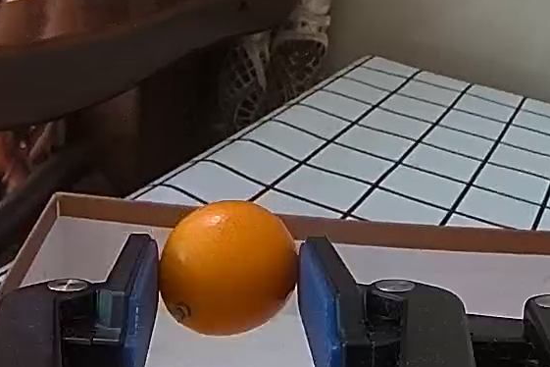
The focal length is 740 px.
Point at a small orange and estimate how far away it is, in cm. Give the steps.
Location: (227, 265)
Edge pixels: (227, 201), (227, 334)
Size in pixels = 334 - 201 = 133 px
Physical size ≈ 2.7 cm
Depth = focal length * physical size / size in pixels = 740 * 2.7 / 133 = 15.0 cm
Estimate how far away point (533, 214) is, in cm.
39.0
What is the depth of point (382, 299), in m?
0.101
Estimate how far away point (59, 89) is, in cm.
40.4
